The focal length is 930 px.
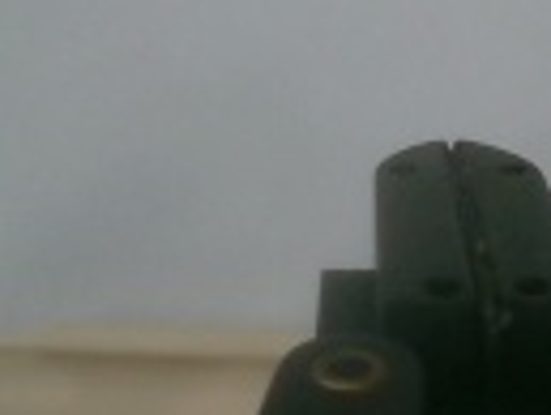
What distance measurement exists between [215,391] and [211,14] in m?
0.07

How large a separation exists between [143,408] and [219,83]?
55mm

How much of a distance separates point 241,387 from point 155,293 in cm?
2.0

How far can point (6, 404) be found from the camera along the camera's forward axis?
5.54 inches

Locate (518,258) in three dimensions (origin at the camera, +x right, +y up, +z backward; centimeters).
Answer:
(2.1, -0.4, -7.9)

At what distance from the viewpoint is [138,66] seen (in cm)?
15.9

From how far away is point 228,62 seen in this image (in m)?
0.16

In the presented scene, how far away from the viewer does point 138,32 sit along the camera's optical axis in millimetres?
161

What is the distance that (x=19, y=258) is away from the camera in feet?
0.49

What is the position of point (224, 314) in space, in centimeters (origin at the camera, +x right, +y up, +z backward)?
(-0.8, -1.6, -14.7)

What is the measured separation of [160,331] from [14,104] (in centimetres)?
4.5

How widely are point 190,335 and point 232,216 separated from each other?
0.067 ft

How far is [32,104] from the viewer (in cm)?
15.6

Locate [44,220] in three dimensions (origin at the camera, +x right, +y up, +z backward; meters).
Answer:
(-0.036, -0.002, -0.150)

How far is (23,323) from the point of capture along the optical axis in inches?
5.71

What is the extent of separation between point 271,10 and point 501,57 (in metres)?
0.04

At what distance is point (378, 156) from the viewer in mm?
156

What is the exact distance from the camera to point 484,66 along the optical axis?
6.39 inches
